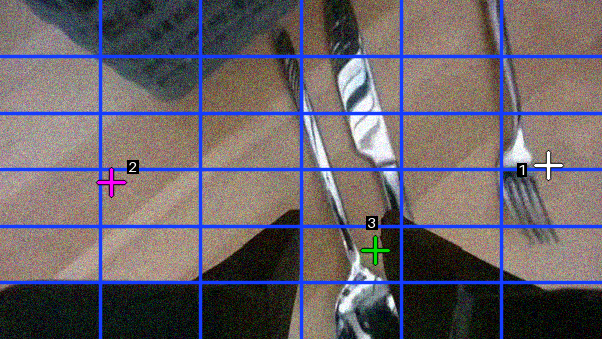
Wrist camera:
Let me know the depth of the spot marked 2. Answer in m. Around 0.161 metres
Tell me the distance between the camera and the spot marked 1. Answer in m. Around 0.176 metres
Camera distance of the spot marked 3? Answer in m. Around 0.165 metres
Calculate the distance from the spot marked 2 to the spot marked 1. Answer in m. Around 0.246 metres
